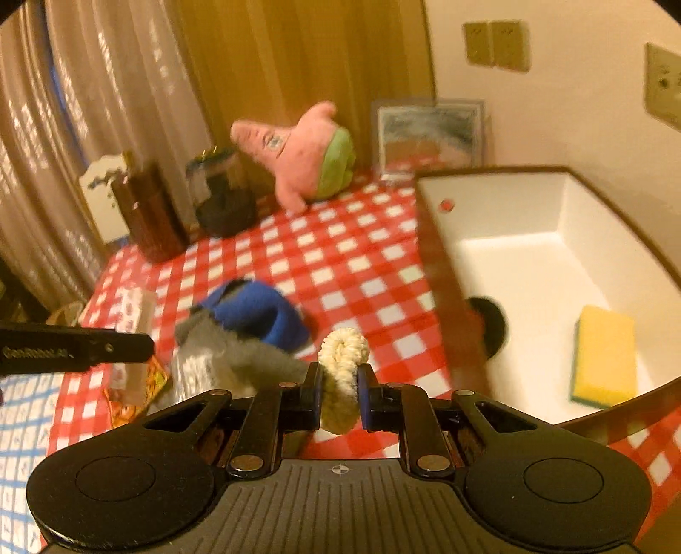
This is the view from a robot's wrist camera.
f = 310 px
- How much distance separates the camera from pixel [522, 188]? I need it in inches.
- 14.7 in.
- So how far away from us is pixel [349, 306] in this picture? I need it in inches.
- 15.4 in.
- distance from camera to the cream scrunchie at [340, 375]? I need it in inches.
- 5.1 in.
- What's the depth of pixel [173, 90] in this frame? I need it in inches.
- 41.2 in.
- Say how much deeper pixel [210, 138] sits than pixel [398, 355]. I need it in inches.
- 36.1 in.
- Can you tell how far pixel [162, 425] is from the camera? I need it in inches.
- 2.7 in.
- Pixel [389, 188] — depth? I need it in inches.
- 23.8 in.
